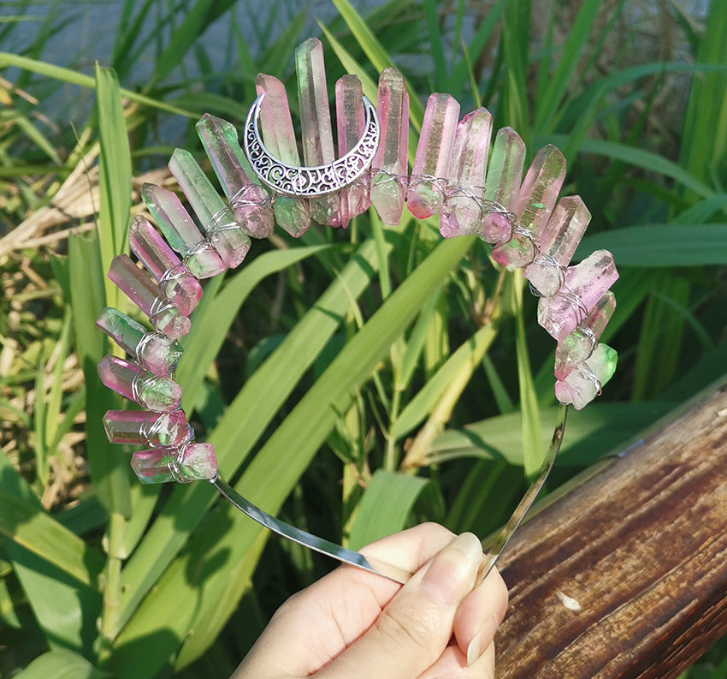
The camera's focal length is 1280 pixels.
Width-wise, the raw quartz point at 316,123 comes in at 1 centimeter.
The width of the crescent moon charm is 4 centimeters.
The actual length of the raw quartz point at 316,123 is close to 6 centimeters.
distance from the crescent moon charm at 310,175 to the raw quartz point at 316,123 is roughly 2 centimeters
